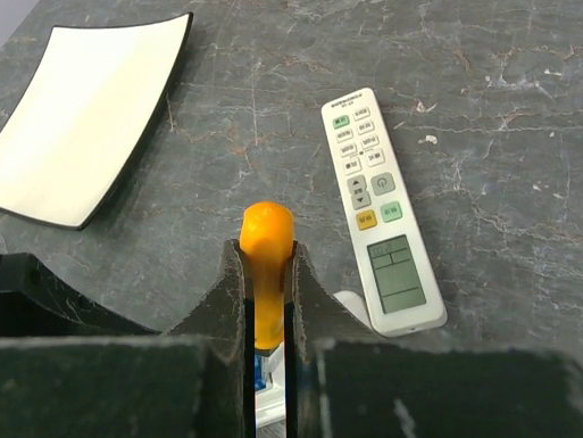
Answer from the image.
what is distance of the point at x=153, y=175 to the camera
Looks like 35.4 cm.

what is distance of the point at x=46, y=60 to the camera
Looks like 46.8 cm.

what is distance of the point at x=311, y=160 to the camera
Looks like 29.8 cm.

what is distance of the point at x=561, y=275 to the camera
Looks like 21.4 cm.

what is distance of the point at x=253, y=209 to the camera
Looks like 12.9 cm.

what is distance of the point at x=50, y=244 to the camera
Looks like 37.3 cm.

